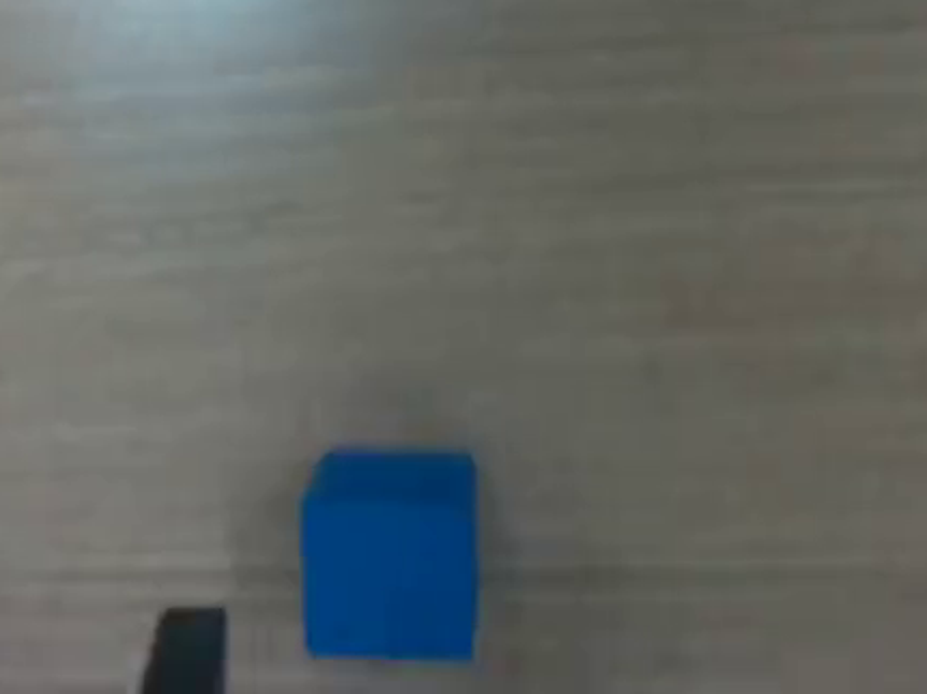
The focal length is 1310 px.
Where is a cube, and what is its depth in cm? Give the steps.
Position in the image: (388, 521)
Opposite edges: (302, 555), (476, 555)
Size in pixels = 476 - 302 = 174 px
Actual size ~ 2.6 cm
Distance = focal length * actual size / size in pixels = 1310 * 2.6 / 174 = 19.6 cm
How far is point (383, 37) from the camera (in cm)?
22.0
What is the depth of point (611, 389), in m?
0.218
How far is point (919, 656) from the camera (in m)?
0.214
